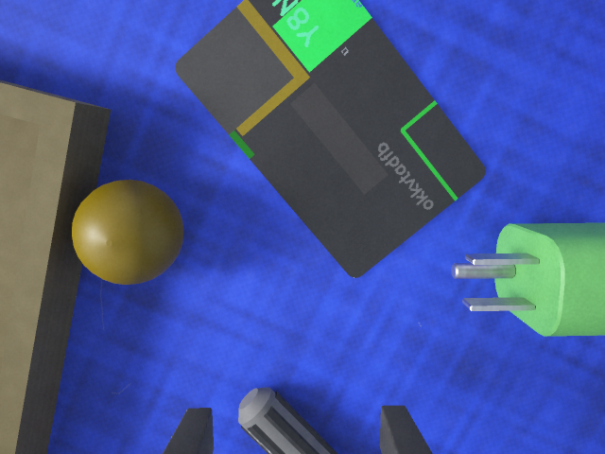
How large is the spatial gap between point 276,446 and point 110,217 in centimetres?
8.5

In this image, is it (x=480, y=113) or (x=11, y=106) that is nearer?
(x=11, y=106)

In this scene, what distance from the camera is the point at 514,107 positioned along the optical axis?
0.14 metres

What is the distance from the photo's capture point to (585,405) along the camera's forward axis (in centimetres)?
15.7

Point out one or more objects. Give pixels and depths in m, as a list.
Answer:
- ball [128,232]: 0.114 m
- card [332,122]: 0.137 m
- charger [549,279]: 0.115 m

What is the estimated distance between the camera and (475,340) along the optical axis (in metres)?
0.15

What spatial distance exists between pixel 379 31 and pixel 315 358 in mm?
104

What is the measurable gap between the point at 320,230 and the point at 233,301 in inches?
1.44

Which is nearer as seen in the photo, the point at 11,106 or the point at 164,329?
the point at 11,106

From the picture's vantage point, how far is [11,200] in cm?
13.8

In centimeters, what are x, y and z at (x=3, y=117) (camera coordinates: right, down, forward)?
(-8.8, -3.2, 13.3)

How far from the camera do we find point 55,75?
13.4 centimetres

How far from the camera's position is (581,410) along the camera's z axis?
15.7 centimetres

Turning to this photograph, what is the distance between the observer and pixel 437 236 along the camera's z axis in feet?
0.48

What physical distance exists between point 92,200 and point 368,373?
3.97 inches

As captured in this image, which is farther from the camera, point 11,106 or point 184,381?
point 184,381

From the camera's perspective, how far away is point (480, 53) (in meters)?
0.14

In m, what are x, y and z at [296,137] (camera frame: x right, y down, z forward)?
(-0.002, -0.027, 0.138)
